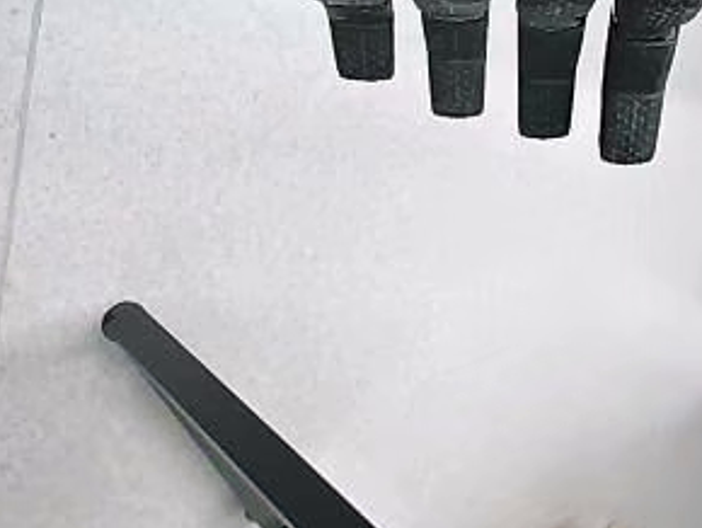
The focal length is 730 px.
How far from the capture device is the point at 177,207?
66.6 centimetres

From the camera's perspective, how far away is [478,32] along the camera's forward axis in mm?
156

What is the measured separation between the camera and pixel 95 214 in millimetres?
627

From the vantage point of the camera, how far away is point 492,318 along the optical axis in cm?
100.0

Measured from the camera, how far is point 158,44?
0.601 meters

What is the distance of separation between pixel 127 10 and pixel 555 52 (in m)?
0.497

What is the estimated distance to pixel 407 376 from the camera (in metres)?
0.931

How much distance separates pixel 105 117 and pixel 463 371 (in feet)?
1.914

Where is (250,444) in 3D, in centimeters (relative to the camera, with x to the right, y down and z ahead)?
(-6.4, 12.0, 53.9)

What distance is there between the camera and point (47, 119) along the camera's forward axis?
0.578 m

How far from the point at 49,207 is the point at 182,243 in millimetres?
114

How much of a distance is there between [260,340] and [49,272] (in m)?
0.216

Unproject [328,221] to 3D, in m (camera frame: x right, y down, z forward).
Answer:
(-0.021, -0.045, 0.771)

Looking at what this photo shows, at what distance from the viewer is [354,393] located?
0.885 metres

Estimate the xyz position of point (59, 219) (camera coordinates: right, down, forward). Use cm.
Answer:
(-21.7, -3.8, 61.3)

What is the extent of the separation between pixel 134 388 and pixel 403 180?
329 mm

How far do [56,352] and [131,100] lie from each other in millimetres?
211

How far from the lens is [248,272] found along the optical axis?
736 mm
